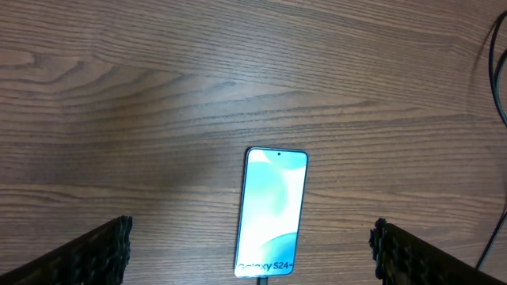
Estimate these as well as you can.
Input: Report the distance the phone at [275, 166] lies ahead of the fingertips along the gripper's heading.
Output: The fingertips would draw level with the phone at [275, 166] after a forward move of 18.5 centimetres.
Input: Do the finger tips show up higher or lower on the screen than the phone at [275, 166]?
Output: The finger tips are lower in the picture.
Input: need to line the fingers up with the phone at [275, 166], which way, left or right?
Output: In the photo, the phone at [275, 166] is found to the right of the gripper.
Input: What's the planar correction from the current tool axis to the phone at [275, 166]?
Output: In the end effector's frame, pointing the fingers straight at the phone at [275, 166] calls for a shift of 2.5 centimetres right and 8.3 centimetres down.
